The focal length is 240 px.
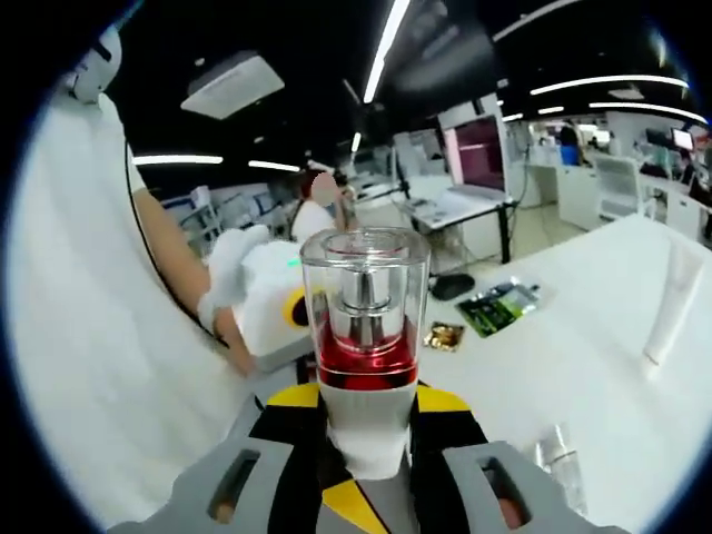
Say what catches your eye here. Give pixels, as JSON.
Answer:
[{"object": "clear cap", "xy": [366, 284]}, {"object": "red band", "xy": [367, 362]}]

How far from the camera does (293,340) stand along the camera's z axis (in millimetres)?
121

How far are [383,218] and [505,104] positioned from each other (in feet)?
12.32

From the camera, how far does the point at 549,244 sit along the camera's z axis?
1.83 meters

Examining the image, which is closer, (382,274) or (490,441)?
(382,274)

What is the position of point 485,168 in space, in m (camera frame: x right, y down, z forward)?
(0.332, -0.319, 0.572)

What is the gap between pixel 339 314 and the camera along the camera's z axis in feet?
0.23

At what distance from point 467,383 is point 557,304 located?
236 mm

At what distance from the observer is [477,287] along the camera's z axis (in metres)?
0.47

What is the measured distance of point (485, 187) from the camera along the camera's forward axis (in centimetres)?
60.6

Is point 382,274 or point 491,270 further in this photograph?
point 491,270

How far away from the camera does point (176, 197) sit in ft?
9.52

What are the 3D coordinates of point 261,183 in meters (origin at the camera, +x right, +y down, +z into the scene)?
(-1.902, -1.677, 3.573)

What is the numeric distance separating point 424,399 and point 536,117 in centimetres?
499.8

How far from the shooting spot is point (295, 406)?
0.08 meters

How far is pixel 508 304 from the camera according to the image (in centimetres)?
38.3

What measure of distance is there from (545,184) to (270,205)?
4.45 m
